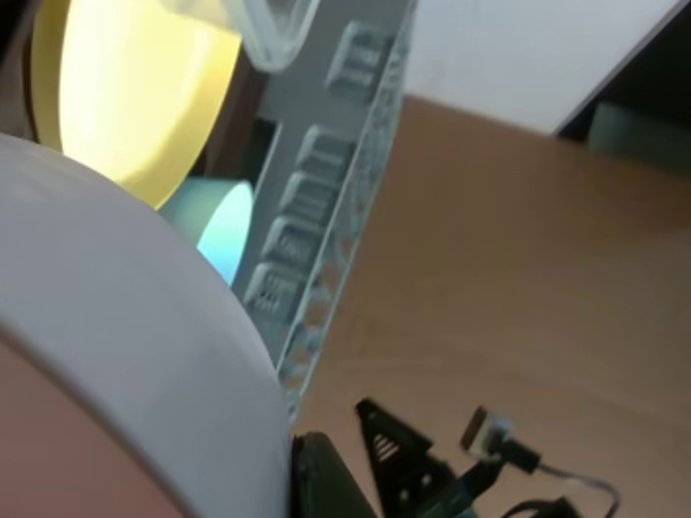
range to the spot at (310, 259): 498 millimeters
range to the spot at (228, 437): 72 millimeters
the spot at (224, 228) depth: 439 millimeters
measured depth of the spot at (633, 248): 1129 millimeters
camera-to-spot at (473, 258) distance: 1137 millimeters
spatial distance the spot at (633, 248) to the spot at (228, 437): 1169 millimeters
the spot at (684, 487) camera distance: 1097 millimeters
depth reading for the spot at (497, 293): 1130 millimeters
